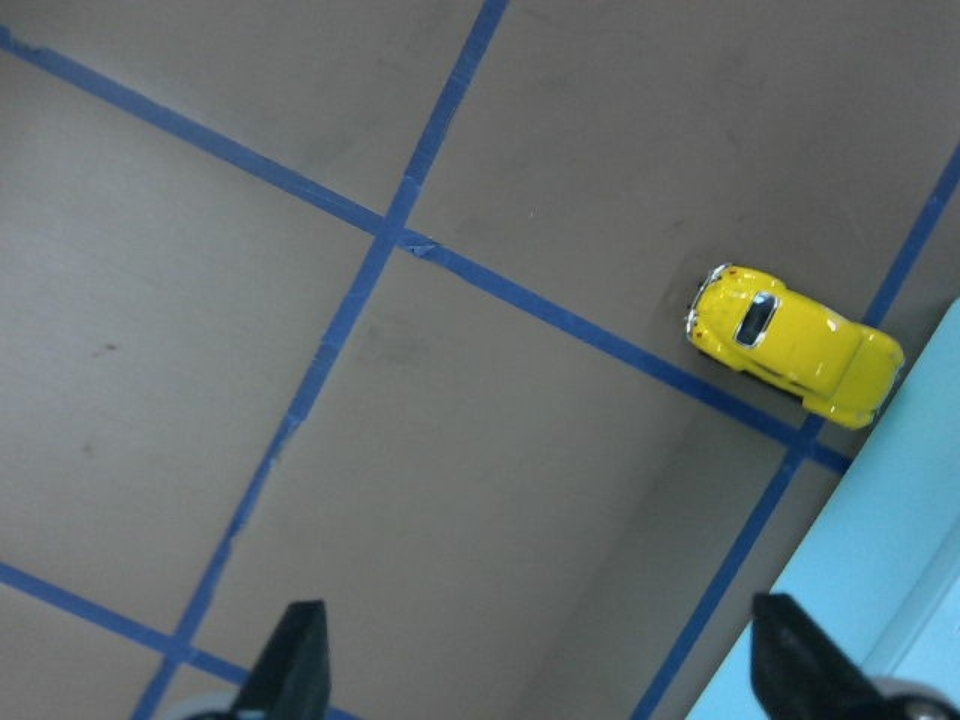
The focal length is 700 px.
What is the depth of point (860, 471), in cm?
35.9
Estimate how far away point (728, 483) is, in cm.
36.6
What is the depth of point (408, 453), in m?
0.354
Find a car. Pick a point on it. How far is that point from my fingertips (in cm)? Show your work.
Where the fingertips would meet: pixel (534, 611), depth: about 16.0 cm
Car: pixel (771, 333), depth: about 32.1 cm
Forward = object depth - fingertip depth = 32.1 - 16.0 = 16.1 cm
Right of the fingertips: about 12.1 cm
Down from the fingertips: about -7.0 cm
Total distance = sqrt(forward^2 + right^2 + down^2) = sqrt(16.1^2 + 12.1^2 + (-7.0)^2) = 21.3 cm
